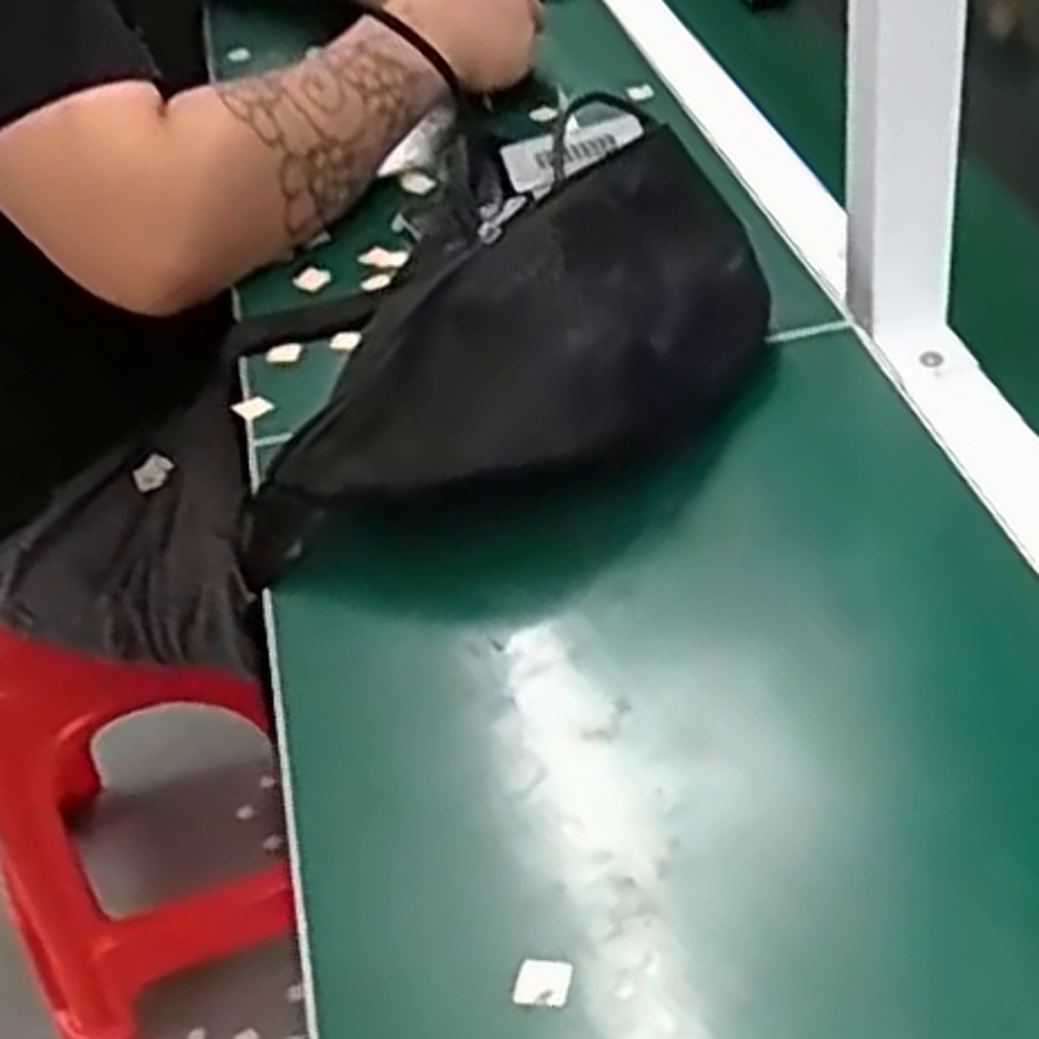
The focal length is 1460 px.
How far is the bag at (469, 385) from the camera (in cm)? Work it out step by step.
Edges: (243, 533), (766, 280)
Real size ~ 25.5 cm
Size in pixels = sqrt((766 - 243)**2 + (533 - 280)**2) = 581 px
Depth = focal length * real size / size in pixels = 1460 * 25.5 / 581 = 64.1 cm
